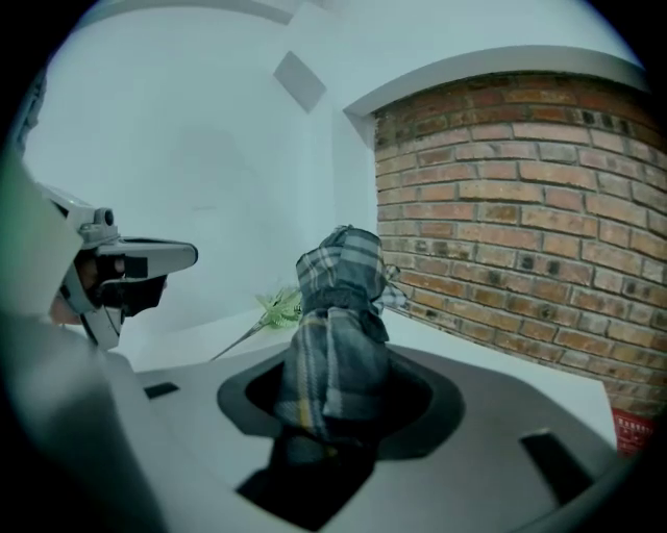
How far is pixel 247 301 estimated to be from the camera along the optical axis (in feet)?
1.641

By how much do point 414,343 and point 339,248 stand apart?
0.279 metres

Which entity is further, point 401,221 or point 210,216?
point 401,221

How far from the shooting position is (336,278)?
104 mm

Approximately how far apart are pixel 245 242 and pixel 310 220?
0.847 ft

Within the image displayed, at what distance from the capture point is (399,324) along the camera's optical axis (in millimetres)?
339

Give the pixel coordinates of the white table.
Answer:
(490, 354)

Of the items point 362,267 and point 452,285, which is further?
point 452,285

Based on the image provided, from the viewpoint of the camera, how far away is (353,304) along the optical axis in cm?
9.5

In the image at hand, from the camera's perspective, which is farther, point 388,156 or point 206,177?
point 388,156

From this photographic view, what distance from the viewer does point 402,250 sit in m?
0.549

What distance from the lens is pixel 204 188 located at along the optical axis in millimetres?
360

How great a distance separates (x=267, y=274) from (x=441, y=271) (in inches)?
23.38

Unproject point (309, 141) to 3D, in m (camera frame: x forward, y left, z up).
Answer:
(0.528, 0.114, 0.497)

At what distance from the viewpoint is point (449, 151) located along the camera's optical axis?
0.351 m

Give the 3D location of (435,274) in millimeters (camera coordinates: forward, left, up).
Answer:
(470, -323, -32)

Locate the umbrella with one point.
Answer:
[339,323]

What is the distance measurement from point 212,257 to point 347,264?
1.637ft

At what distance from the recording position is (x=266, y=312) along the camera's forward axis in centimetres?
31.6
